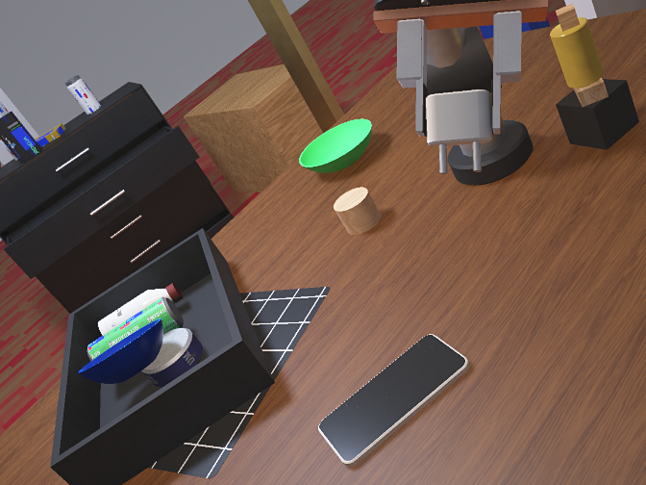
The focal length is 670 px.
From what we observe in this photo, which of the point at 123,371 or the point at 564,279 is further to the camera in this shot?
the point at 123,371

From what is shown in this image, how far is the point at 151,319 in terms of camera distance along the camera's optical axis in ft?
3.17

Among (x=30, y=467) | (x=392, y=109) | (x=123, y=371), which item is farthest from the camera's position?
(x=392, y=109)

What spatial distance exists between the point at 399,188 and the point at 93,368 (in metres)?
0.52

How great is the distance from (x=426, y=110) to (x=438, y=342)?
1.248 ft

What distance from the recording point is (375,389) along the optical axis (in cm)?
70.7

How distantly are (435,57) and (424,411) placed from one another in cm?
45.1

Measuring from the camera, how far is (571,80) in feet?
2.75

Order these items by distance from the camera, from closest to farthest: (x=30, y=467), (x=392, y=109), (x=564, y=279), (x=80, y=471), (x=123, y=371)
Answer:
1. (x=564, y=279)
2. (x=80, y=471)
3. (x=123, y=371)
4. (x=30, y=467)
5. (x=392, y=109)

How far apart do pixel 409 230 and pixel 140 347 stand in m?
0.39

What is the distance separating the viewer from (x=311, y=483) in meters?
0.66

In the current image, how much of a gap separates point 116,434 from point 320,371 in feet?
0.81

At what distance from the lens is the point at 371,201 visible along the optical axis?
0.99m

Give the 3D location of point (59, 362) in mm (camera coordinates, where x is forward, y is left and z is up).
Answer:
(2758, 1074, -487)

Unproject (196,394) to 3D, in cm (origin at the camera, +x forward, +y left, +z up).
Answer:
(79.1, 14.8, -17.7)

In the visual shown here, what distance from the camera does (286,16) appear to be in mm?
2060

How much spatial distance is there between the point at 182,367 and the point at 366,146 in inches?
20.47

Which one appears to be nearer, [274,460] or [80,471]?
[274,460]

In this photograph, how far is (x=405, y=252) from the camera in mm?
900

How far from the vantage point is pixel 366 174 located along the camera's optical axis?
1.15 metres

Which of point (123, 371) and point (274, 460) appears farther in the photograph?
point (123, 371)

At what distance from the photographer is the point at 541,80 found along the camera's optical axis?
110.5cm

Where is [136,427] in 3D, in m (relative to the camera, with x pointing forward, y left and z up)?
(0.784, 0.217, -0.215)
